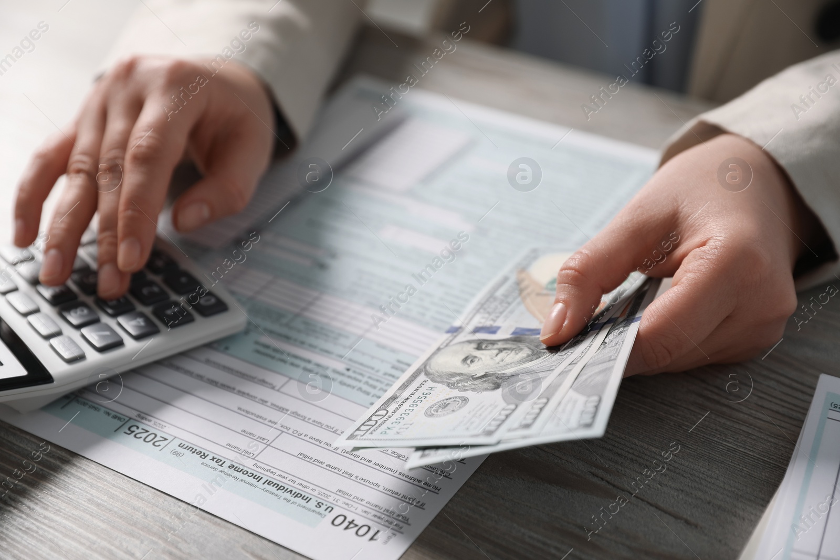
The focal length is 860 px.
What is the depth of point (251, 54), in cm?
42.7
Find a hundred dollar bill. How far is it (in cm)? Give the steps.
Pixel: (482, 365)
Edges: (338, 445), (638, 274)
Apparent span = sqrt((638 - 338)^2 + (445 - 274)^2) = 345 px
Physical span: about 11.5 cm
Distance from the camera = focal length * physical span / apparent span = 860 * 11.5 / 345 = 28.7 cm
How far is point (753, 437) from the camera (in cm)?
28.6
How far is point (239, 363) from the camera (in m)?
0.314
